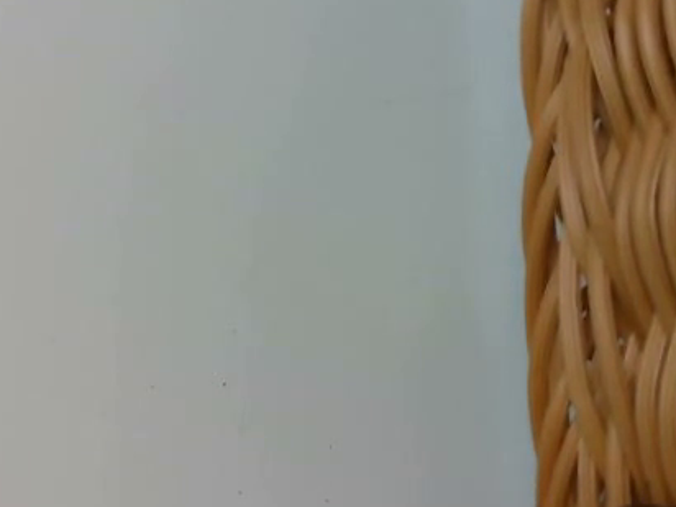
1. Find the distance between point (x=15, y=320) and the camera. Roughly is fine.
268 millimeters
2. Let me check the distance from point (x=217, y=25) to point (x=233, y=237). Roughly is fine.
66 millimeters
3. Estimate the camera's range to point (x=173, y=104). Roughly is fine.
300 millimeters
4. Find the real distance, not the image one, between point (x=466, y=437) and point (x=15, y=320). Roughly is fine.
148 millimeters
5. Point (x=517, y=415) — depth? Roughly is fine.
341 millimeters
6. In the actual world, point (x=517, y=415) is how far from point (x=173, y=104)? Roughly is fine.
154 millimeters
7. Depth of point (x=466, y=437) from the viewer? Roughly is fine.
330 millimeters
